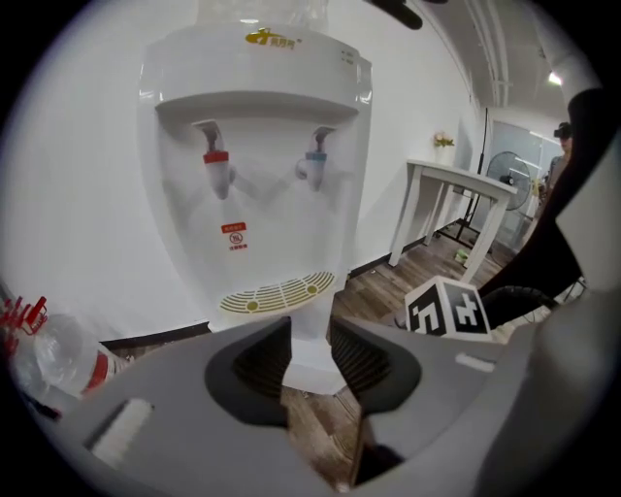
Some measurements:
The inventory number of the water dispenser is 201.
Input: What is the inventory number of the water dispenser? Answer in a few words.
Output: Inventory number 201.
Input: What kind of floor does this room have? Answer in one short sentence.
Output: The room has a brown wood-look floor.
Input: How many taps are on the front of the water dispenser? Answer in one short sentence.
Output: There are two taps on the front of the water dispenser.
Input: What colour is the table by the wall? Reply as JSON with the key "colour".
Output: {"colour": "white"}
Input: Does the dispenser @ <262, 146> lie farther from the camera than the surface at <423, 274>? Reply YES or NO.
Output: NO
